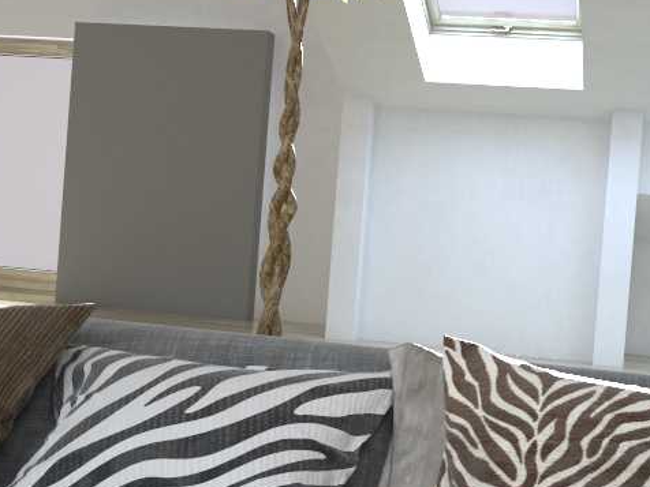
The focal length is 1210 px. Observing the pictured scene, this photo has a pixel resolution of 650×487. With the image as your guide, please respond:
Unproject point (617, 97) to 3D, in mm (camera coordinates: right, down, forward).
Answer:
(1916, -955, 7854)

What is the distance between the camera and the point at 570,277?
825cm

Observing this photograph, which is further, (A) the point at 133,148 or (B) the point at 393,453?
(A) the point at 133,148

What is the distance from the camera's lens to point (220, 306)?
945 centimetres

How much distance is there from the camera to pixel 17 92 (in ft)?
34.2

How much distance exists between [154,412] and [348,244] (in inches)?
268

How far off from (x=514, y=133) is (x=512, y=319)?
130cm

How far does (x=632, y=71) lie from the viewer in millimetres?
7506

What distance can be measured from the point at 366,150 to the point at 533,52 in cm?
134

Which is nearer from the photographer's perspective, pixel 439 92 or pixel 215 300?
pixel 439 92

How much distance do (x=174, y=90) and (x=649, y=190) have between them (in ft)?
12.3

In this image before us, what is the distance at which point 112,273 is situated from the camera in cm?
966

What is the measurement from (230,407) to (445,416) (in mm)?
317

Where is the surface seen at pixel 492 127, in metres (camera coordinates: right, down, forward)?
(1.16, -0.81, 8.38)

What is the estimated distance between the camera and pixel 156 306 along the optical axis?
958cm

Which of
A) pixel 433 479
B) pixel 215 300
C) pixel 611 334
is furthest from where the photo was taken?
pixel 215 300

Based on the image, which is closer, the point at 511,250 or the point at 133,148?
the point at 511,250

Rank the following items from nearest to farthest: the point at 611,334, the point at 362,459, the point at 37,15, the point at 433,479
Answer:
the point at 433,479 < the point at 362,459 < the point at 611,334 < the point at 37,15

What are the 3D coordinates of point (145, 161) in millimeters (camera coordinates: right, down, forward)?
(-1409, -644, 9587)

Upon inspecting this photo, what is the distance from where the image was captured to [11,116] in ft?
34.3

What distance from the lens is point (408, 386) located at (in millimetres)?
1765

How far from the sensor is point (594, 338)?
26.4 feet

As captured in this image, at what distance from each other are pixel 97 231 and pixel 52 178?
3.12 ft
